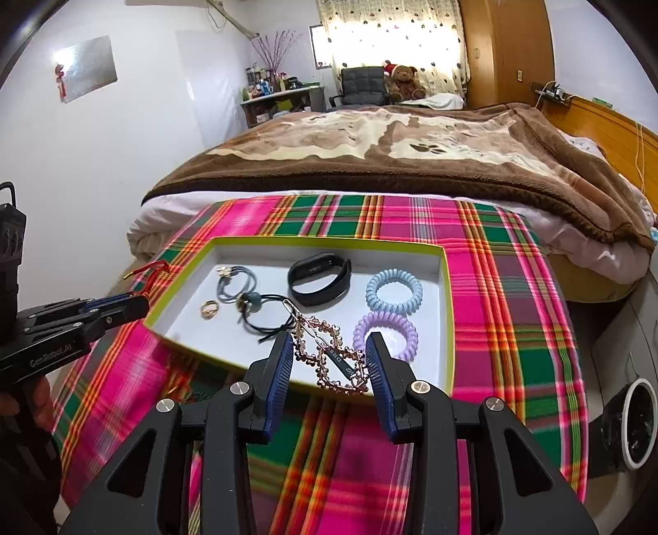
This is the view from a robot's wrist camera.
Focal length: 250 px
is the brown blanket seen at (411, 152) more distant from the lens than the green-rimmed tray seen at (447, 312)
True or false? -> True
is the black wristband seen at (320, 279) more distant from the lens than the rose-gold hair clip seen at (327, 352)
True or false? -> True
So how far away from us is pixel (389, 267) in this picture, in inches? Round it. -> 10 in
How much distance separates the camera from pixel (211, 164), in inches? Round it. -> 28 in
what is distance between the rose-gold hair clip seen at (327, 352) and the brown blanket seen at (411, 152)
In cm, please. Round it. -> 78 cm
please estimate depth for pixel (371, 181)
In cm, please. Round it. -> 49 cm
